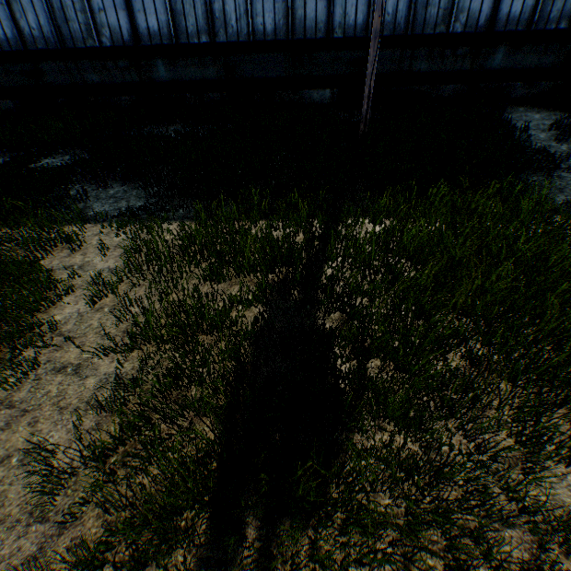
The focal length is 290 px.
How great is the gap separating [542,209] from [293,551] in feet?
21.7

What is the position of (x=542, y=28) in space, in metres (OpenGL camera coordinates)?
(9.31, 9.30, -10.54)

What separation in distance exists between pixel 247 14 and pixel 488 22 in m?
8.69

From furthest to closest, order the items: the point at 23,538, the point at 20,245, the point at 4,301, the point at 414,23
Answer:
1. the point at 414,23
2. the point at 20,245
3. the point at 4,301
4. the point at 23,538

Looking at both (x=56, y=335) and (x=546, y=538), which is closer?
(x=546, y=538)

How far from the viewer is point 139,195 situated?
23.2 feet

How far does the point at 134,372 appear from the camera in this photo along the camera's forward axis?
3.64 meters

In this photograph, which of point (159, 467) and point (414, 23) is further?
point (414, 23)

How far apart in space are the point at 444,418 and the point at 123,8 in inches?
612

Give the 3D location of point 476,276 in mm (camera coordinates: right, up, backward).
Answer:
(2805, 126, -4297)

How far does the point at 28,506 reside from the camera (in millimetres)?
2702

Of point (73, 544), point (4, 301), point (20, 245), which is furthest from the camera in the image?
point (20, 245)

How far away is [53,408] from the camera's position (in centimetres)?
335

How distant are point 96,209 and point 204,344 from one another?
193 inches

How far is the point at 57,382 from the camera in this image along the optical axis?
358 cm

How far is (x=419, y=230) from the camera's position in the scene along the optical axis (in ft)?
16.9

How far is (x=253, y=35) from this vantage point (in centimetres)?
1090

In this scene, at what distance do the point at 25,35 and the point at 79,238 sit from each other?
11.8 m

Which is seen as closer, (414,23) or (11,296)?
(11,296)

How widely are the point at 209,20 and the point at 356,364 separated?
518 inches

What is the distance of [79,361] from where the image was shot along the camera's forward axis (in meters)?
3.79

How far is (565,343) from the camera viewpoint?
10.7ft

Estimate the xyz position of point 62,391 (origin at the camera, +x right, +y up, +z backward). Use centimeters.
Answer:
(-263, -125, -350)
